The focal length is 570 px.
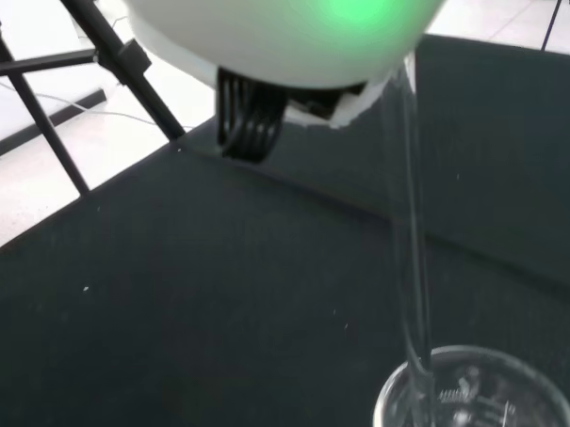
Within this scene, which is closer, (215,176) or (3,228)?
(215,176)

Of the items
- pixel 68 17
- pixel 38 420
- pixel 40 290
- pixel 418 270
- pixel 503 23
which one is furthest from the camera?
pixel 503 23

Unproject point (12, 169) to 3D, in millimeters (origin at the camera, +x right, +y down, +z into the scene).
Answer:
(-969, -156, 2069)

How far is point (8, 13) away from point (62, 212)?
181.4 cm

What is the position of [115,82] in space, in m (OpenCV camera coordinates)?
(-0.729, -0.567, 2.491)

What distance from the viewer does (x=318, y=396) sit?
32.8 cm

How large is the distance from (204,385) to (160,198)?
0.674 ft

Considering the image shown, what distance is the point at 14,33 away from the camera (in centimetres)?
203.7

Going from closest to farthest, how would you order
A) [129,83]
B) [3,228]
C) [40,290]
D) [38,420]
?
[38,420] < [40,290] < [129,83] < [3,228]

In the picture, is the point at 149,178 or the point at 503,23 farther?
the point at 503,23

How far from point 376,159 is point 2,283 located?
1.046ft

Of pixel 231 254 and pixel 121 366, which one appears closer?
pixel 121 366

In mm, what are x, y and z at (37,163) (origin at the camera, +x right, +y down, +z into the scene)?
(-890, -182, 2085)

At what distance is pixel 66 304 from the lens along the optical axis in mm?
413

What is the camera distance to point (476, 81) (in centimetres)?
59.5

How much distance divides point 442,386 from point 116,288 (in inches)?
10.40

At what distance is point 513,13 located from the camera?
2600 millimetres

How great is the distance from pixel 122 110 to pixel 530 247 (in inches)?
83.07

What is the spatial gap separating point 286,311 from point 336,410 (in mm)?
81

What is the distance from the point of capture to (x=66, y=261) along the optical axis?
17.78 inches

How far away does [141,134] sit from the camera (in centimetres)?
212.2

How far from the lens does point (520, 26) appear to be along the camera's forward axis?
8.137ft

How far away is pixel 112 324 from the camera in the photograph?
15.43 inches
